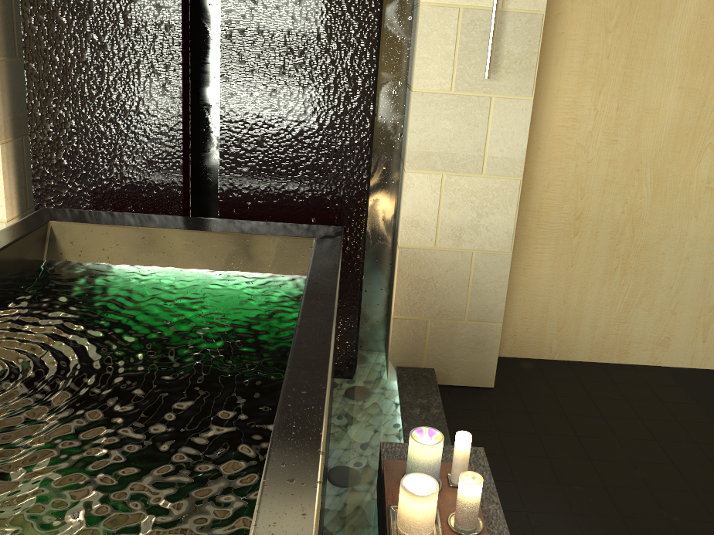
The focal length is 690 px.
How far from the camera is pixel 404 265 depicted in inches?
110

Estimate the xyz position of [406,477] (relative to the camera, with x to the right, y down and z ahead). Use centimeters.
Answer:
(13, 53, 173)

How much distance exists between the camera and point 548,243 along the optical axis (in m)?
3.09

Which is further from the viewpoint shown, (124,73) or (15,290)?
(124,73)

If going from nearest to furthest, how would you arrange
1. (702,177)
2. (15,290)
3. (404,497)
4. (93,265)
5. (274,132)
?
(404,497) < (15,290) < (93,265) < (274,132) < (702,177)

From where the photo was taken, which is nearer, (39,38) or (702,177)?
(39,38)

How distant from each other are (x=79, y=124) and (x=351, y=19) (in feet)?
3.65

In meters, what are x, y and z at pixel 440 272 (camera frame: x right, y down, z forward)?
(0.34, 0.02, 2.79)

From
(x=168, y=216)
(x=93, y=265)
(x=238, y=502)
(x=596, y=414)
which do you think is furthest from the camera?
(x=596, y=414)

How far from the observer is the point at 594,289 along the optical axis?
3164 mm

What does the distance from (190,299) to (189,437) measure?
29.0 inches

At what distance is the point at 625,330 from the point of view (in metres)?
3.23

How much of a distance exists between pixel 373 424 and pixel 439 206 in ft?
2.90

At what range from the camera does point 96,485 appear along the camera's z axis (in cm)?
120

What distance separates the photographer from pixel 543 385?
302 cm

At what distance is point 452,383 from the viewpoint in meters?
2.95

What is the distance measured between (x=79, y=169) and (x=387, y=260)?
1.34 m

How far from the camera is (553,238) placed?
122 inches

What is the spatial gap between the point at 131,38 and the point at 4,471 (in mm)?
1788

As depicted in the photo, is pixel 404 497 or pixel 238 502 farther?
pixel 404 497

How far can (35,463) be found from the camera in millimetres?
1248

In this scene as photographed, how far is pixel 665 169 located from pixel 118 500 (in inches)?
105

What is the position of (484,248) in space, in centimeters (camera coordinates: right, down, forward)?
(51, -8, 276)
